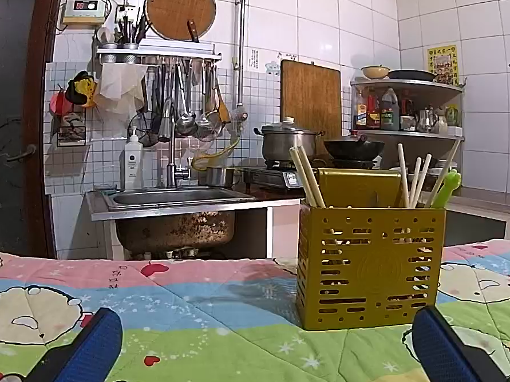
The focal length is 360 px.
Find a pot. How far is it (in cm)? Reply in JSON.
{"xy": [282, 135], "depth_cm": 150.6}
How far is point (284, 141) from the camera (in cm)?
150.8
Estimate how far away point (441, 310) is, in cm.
37.7
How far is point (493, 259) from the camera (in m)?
0.521
